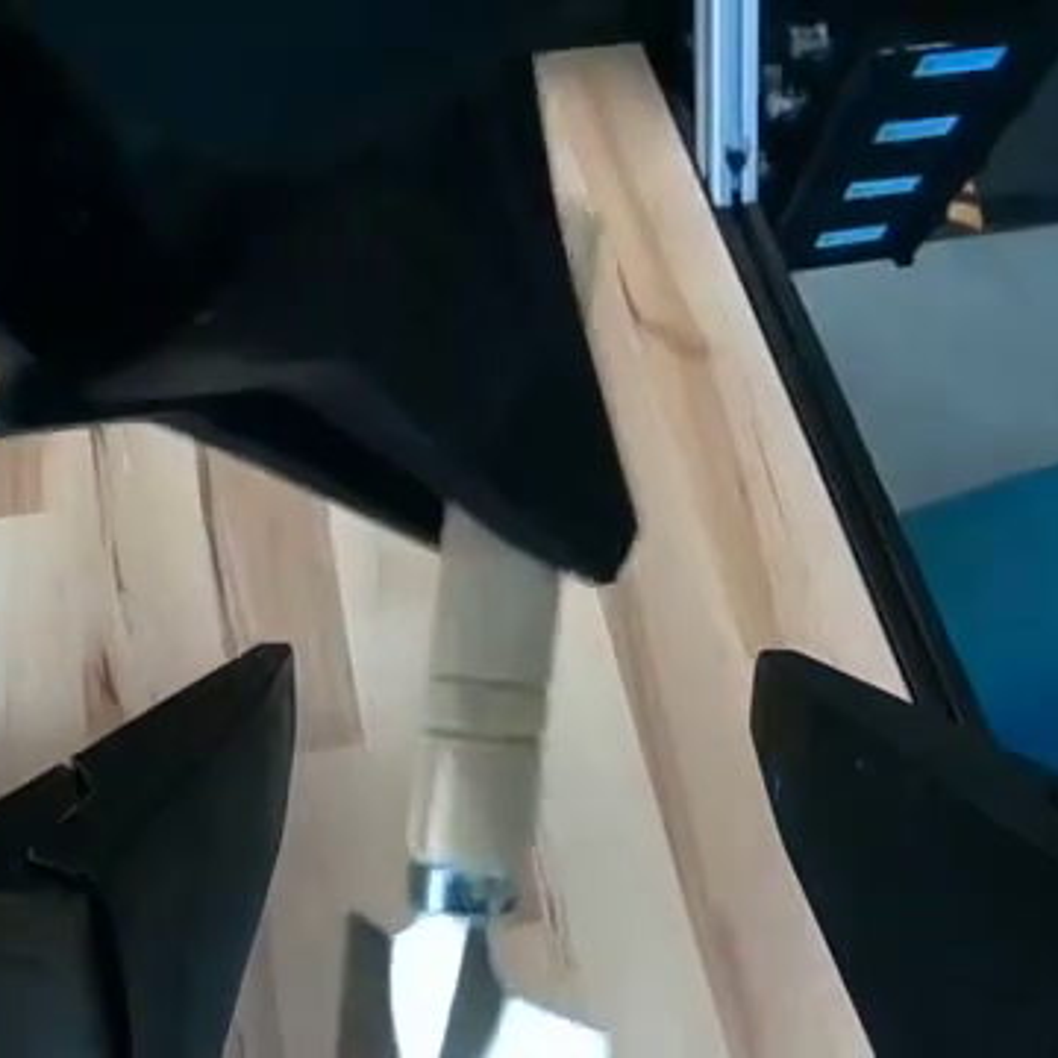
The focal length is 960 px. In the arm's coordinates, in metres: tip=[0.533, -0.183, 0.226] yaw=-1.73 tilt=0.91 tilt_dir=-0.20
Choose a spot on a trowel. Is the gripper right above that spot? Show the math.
Trowel: pixel (474, 736)
Going straight down, the gripper lands at: (506, 758)
Error right in the image ≈ -0.005 m
Error up in the image ≈ 0.003 m
Image right, in the arm's axes = (cos(yaw), sin(yaw)) = (cos(-1.73), sin(-1.73)) = (-0.159, -0.987)
Image up, in the arm's axes = (-sin(yaw), cos(yaw)) = (0.987, -0.159)
Move = error right × image right + error up × image up = -0.005 × (-0.159, -0.987) + 0.003 × (0.987, -0.159) = (0.004, 0.004) m
Target = tip + move = (0.533, -0.183) + (0.004, 0.004) = (0.537, -0.179) m
Length of the move = √(0.004² + 0.004²) = 0.006 m
Lined up (within 0.02 m)? 0.006 < 0.02, so yes
